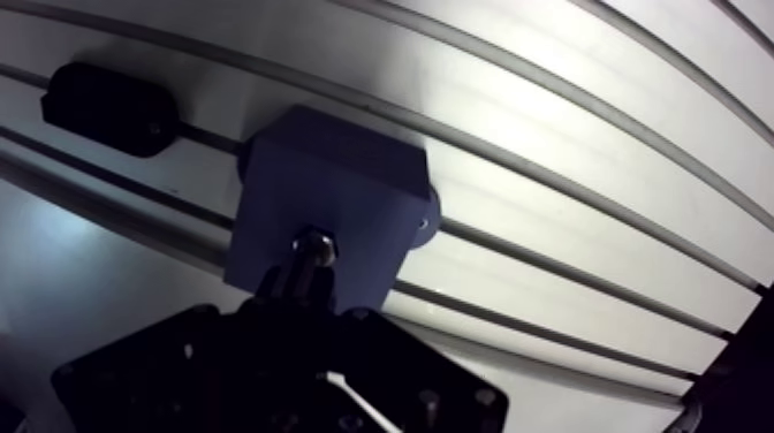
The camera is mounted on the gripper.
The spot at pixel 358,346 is 13.7 cm above the table.
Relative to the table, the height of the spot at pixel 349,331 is 13.3 cm.
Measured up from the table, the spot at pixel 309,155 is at 6.7 cm.
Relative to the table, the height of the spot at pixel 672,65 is 0.0 cm.
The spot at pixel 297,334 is 14.1 cm above the table.
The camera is 23.1 cm above the table.
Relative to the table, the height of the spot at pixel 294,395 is 16.6 cm.
